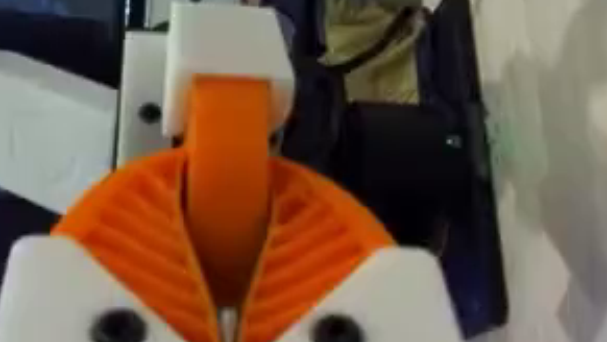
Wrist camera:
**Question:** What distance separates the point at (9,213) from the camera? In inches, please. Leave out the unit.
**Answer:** 76.5

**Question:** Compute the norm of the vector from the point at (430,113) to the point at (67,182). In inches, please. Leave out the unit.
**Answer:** 8.8

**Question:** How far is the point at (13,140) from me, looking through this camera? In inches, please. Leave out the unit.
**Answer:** 12.0

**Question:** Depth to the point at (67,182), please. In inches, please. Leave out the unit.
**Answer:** 11.9

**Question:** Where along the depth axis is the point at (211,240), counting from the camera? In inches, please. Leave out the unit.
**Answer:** 5.9

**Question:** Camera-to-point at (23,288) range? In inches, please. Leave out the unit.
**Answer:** 4.7

